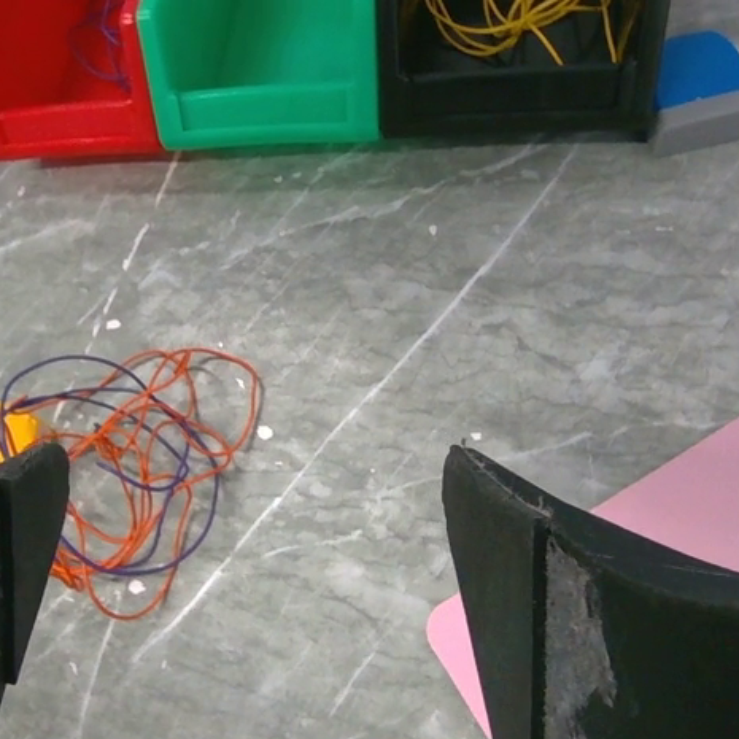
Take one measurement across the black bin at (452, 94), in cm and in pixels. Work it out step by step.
True size: about 11.9 cm
Edges: (380, 69), (658, 69)
Size in pixels = 658 - 380 = 278 px
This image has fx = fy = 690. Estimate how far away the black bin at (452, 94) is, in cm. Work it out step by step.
Distance = focal length * true size / size in pixels = 690 * 11.9 / 278 = 29.5 cm
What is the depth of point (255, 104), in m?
0.352
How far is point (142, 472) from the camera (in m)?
0.344
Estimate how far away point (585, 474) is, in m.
0.286
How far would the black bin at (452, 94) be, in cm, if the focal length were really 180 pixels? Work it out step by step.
Distance = focal length * true size / size in pixels = 180 * 11.9 / 278 = 7.7 cm
